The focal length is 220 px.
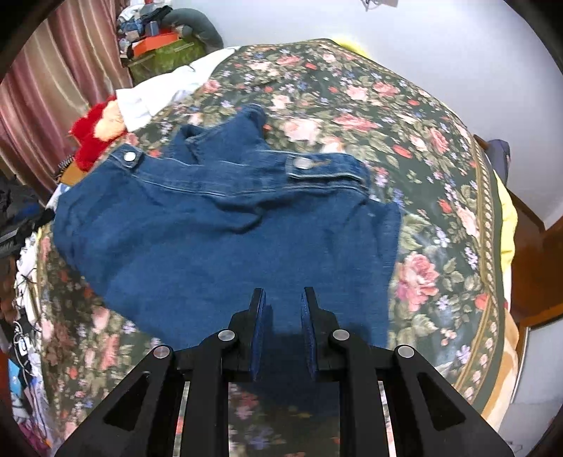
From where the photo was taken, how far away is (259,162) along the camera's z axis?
0.212 m

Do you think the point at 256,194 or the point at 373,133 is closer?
the point at 256,194

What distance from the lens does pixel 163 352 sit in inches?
2.44

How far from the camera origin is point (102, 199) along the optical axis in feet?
0.783

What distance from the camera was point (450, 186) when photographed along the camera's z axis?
237 mm

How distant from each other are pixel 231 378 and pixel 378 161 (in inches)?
9.97

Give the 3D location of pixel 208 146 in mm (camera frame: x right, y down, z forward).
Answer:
(-105, -126, 272)

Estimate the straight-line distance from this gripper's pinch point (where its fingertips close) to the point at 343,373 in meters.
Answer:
0.071

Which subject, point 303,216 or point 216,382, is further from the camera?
point 303,216

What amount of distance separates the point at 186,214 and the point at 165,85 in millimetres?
505

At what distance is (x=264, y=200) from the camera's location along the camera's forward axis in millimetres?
209

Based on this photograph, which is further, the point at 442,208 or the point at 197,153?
the point at 197,153

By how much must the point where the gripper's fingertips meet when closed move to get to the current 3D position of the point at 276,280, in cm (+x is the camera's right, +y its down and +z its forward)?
(-0.7, 0.0, 4.8)

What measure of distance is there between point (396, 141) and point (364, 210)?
0.153 metres

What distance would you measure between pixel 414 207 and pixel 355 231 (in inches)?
3.75

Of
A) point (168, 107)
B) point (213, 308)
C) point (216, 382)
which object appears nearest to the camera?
point (216, 382)

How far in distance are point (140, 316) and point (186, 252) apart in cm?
8.7

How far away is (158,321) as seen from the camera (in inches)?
6.72

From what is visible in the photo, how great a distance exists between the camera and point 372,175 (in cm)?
22.4

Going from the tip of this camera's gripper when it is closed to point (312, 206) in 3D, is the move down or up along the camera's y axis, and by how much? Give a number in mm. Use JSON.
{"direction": "up", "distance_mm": 64}

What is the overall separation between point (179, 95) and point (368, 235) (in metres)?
0.582

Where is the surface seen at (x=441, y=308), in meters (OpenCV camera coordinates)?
(0.160, 0.073, 0.166)

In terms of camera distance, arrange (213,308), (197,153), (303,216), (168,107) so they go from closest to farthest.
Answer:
(213,308), (303,216), (197,153), (168,107)

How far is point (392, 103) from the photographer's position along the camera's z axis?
1.217 ft

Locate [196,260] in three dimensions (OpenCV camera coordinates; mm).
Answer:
(-87, 24, 202)

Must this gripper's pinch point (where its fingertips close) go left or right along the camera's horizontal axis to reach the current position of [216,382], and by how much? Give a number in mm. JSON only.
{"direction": "left", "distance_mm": 21}

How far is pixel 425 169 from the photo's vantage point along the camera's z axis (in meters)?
0.234
